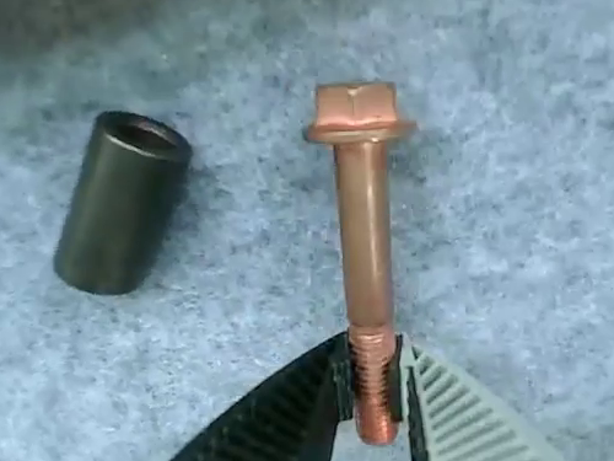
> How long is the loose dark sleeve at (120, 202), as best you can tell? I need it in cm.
about 3.7 cm
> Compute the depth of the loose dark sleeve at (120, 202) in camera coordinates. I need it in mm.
about 104 mm
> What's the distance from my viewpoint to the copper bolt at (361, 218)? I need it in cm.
about 10.3 cm
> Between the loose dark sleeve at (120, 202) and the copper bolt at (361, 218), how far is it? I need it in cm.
about 4.5 cm
